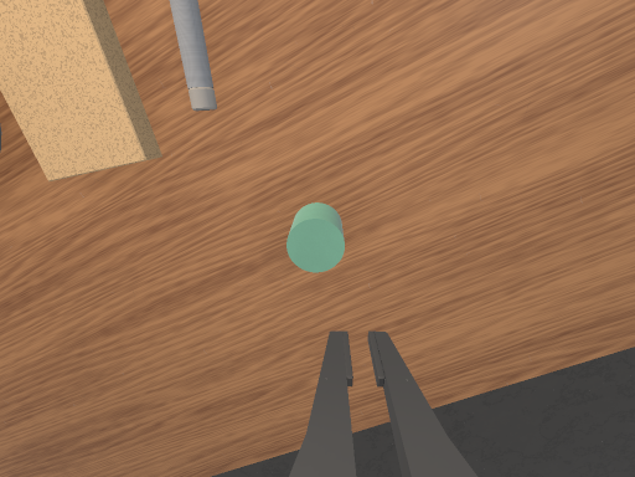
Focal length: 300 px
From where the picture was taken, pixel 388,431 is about 57.6 inches away.
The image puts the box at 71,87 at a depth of 7.5 inches.
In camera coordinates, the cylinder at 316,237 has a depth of 8.0 inches.
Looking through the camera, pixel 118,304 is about 11.0 inches away.
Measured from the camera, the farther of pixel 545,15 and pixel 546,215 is pixel 546,215.
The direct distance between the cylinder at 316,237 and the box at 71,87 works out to 7.2 inches.
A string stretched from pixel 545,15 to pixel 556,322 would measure 9.5 inches.
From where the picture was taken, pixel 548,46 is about 7.6 inches away.
